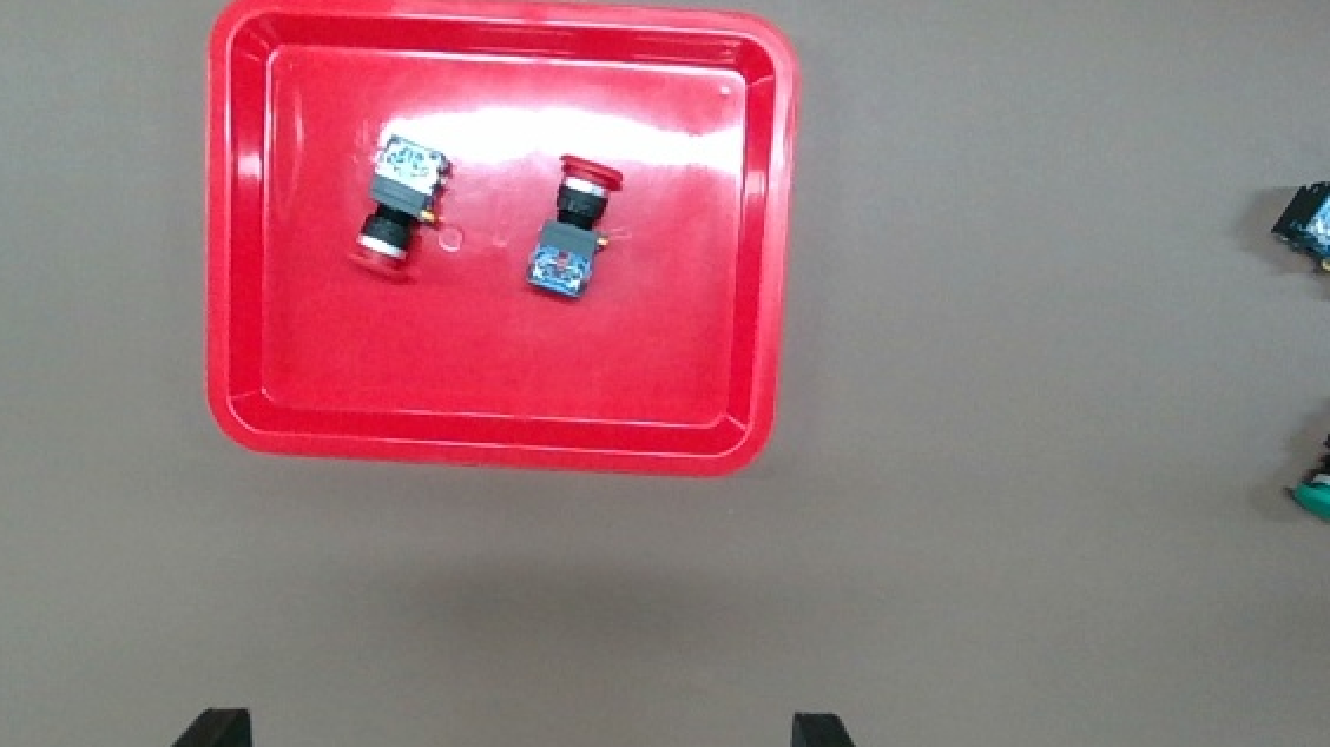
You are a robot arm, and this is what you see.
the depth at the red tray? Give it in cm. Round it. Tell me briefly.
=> The red tray lies at roughly 55 centimeters from the camera.
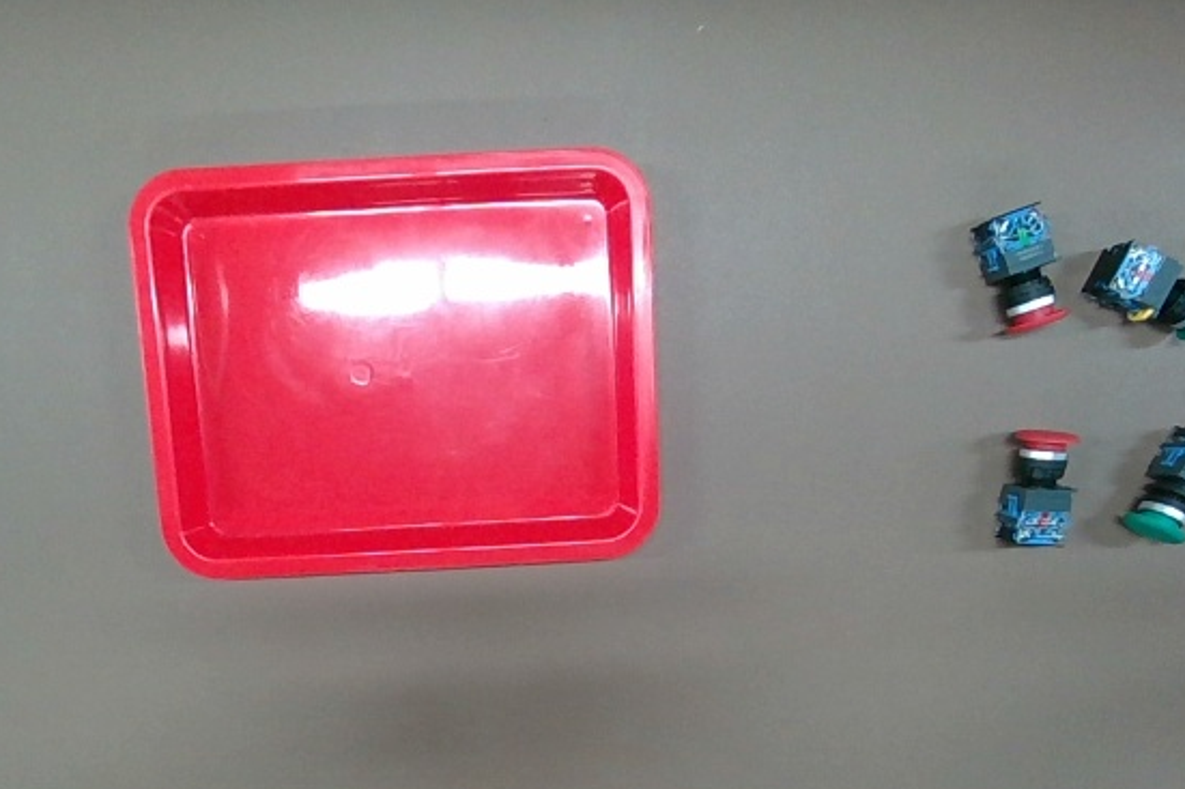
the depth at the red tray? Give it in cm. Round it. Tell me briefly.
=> The red tray lies at roughly 56 centimeters from the camera.
